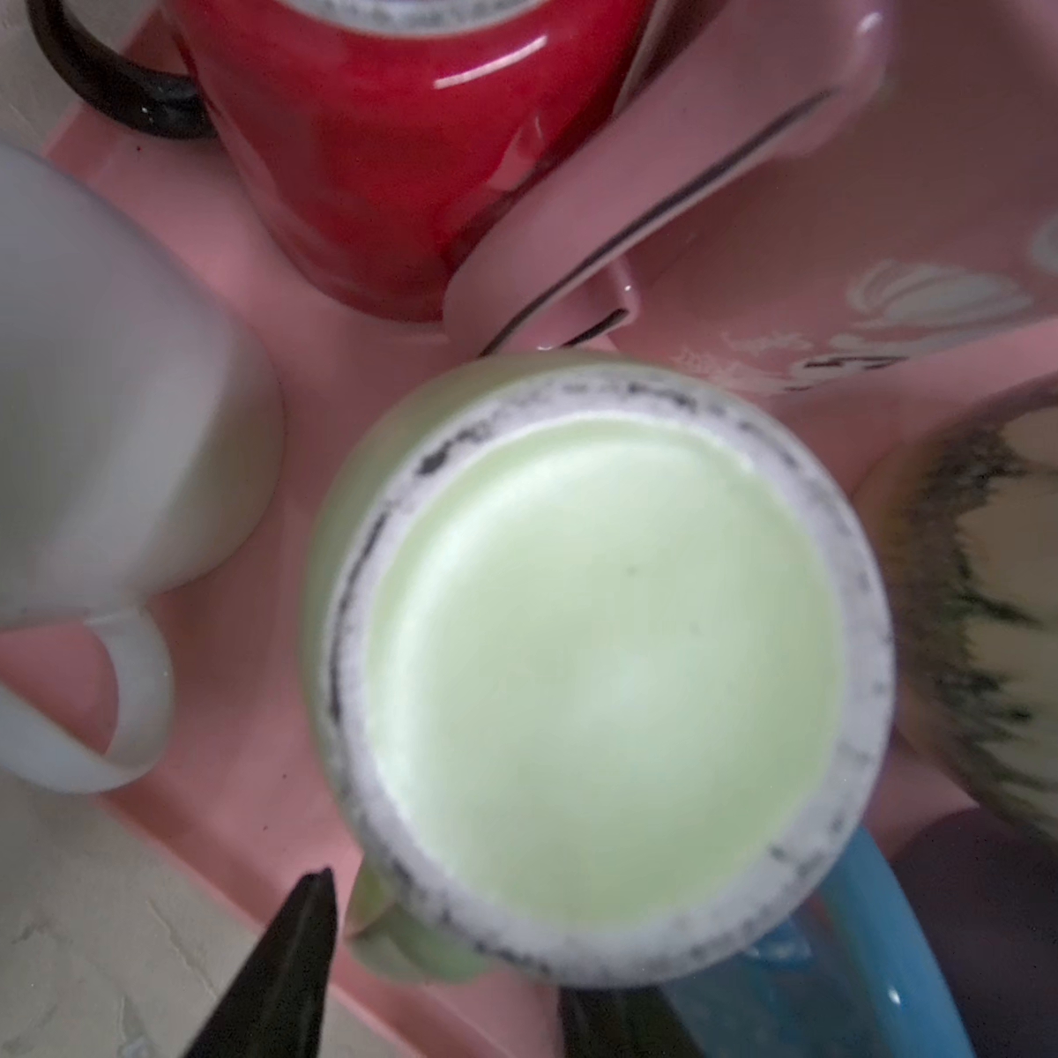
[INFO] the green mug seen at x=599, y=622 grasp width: 5.8 cm.
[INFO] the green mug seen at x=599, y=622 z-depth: 5.9 cm.
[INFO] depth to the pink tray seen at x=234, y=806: 16.0 cm.
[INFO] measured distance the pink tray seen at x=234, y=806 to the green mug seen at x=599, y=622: 14.0 cm.
